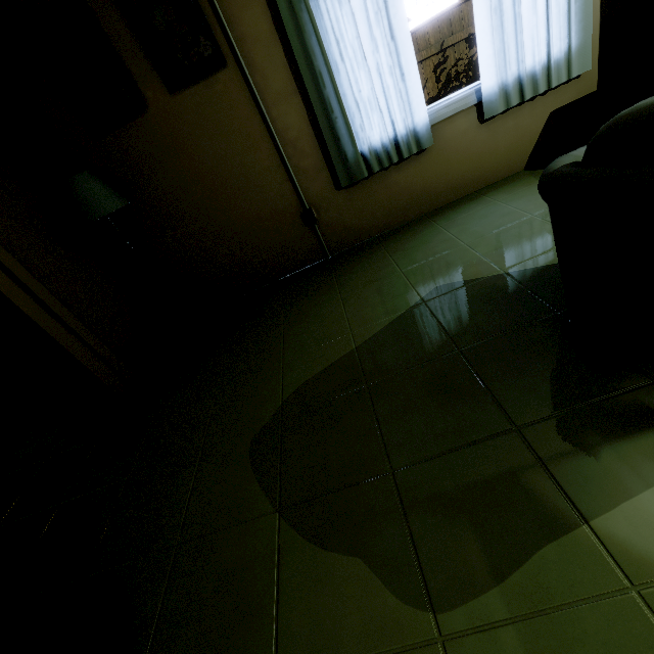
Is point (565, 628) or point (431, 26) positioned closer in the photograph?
point (565, 628)

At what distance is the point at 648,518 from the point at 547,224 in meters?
1.87

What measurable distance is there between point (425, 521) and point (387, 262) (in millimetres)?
1999

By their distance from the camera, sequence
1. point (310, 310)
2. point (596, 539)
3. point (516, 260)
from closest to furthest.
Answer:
point (596, 539), point (516, 260), point (310, 310)

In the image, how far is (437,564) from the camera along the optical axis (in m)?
1.01

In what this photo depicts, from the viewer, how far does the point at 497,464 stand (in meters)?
1.17

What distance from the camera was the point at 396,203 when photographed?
3100mm

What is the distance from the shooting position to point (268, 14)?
7.58ft

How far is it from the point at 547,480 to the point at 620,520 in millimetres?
187

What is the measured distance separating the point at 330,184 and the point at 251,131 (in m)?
0.77

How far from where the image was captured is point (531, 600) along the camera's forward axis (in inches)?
34.3

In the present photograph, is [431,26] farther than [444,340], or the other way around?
[431,26]

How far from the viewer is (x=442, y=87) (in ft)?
21.9

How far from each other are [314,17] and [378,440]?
2825mm

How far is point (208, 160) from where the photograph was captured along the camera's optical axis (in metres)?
2.76

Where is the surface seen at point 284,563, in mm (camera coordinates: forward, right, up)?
(1196, -155, -865)

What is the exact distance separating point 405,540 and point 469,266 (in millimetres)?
1708

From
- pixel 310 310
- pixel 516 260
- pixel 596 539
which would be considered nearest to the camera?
pixel 596 539

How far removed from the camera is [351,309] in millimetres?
2369

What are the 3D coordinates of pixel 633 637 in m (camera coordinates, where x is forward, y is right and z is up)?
(0.76, 0.71, -0.72)

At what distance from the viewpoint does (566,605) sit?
2.75 feet

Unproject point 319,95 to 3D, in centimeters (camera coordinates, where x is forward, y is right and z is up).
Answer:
(255, -6, 180)
